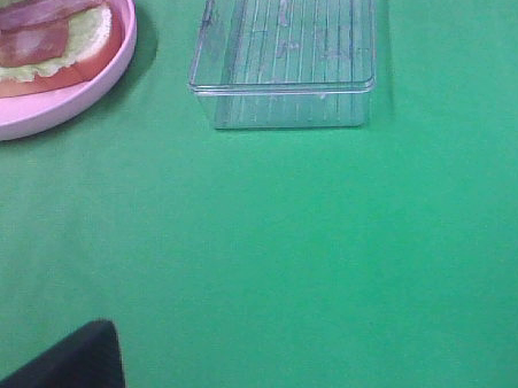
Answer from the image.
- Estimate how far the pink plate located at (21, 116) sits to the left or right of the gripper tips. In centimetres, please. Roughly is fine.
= 23 left
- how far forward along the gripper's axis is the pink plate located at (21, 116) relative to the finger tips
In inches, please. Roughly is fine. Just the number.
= 14
